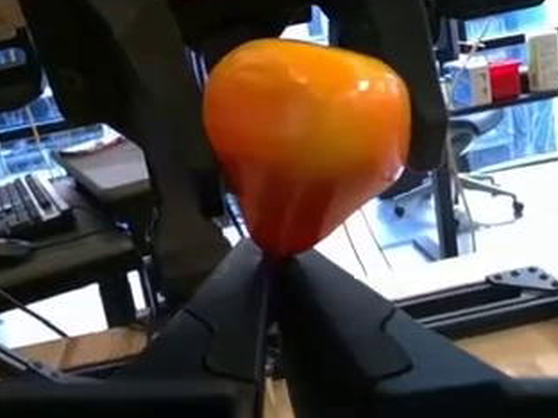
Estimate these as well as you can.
1. What's the orange pear-shaped fruit's width, in inches? Return JSON.
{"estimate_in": 1.1}
2. The orange pear-shaped fruit — depth, in inches? Return JSON.
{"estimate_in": 3.1}
